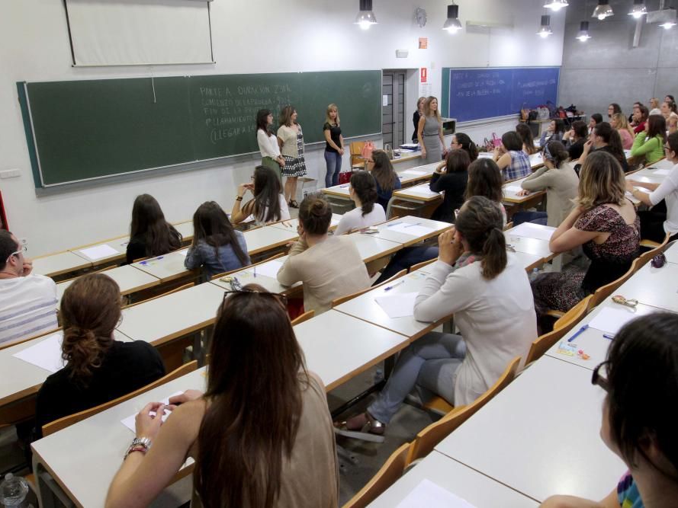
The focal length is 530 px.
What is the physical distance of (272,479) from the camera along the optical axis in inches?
52.3

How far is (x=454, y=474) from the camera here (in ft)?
5.33

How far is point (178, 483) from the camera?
8.53 ft

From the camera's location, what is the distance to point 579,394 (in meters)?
2.01

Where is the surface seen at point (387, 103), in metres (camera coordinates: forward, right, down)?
(10.21, 0.92, -2.87)

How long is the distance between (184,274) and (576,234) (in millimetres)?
2604

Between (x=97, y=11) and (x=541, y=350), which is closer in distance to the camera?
(x=541, y=350)

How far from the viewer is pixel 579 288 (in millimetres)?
3406

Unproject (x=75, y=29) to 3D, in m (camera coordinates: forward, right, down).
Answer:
(5.62, -2.79, -2.38)

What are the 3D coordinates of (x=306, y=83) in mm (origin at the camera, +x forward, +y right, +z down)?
(8103, -487, -2594)

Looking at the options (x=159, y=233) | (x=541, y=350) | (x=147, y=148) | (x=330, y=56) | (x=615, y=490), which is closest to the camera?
(x=615, y=490)

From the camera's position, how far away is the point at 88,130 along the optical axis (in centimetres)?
593

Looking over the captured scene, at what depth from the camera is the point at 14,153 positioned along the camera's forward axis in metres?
5.47

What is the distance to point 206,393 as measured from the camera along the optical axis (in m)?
1.37

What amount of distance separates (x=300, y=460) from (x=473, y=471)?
579 mm

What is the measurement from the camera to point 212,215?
3.52 m

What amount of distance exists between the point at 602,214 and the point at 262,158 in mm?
5216

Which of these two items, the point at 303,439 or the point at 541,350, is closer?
the point at 303,439

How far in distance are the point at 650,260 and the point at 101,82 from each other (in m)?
5.60

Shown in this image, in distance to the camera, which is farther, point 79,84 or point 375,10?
point 375,10

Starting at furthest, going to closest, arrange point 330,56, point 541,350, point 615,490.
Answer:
point 330,56 > point 541,350 > point 615,490

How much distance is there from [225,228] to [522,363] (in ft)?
6.98

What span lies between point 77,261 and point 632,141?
8.11 m
